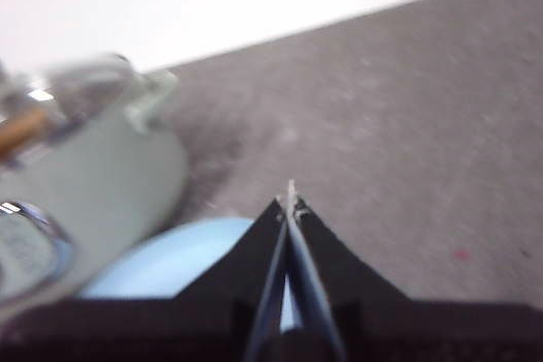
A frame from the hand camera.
Need depth of the plate located at column 167, row 261 from the camera. (Unit: mm)
377
need to line up on the plate located at column 167, row 261, how much each way
(Unit: mm)
left: 97; down: 171
side-to-side offset of the steamer located at column 73, row 172 from fingertips
(Unit: mm)
left: 159
How far ahead, along the approach direction, is the steamer located at column 73, row 172 from the gripper fingers, in mm?
195
